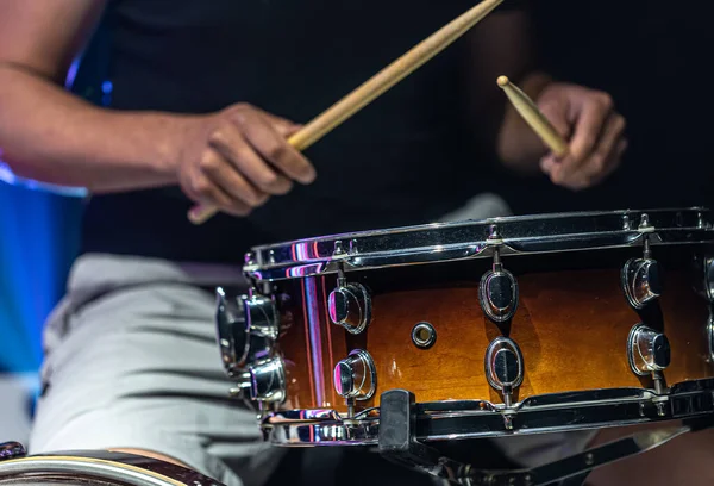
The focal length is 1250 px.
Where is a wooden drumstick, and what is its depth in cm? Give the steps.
Pixel: (534, 117)
Edges: (500, 78), (565, 154)
Size in the image = √((565 - 500)² + (154 - 78)²) = 100 px
Physical size ≈ 9.5 cm
Depth = focal length × physical size / size in the image = 1250 × 9.5 / 100 = 118.8 cm
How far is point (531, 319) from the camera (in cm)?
102.8
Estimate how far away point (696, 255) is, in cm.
108.0
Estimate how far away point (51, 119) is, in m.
1.289
